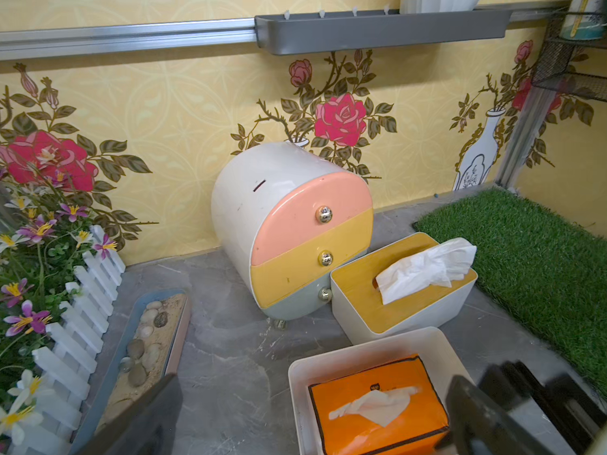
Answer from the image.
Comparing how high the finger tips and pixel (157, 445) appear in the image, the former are higher.
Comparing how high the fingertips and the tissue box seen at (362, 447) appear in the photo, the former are higher.
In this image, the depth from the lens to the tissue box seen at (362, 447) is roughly 0.28 m.
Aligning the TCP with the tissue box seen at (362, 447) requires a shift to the right.
